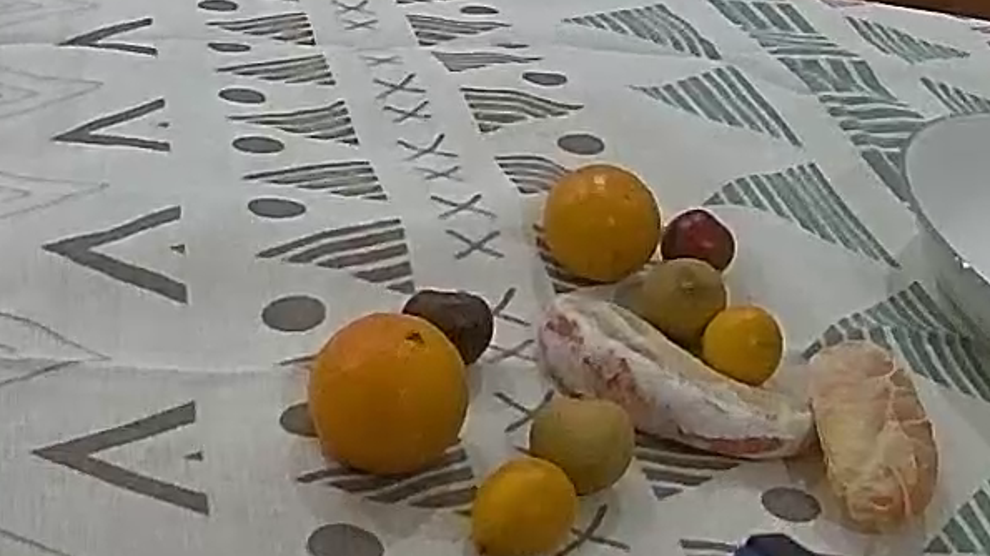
If the picture were reflected across its vertical centre line, is the fruits then to the right or left of the oranges? Return JSON.

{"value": "left"}

If the image were rotated 180 degrees in its own plane, which side of the oranges would the fruits be on, right or left? Return JSON.

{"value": "left"}

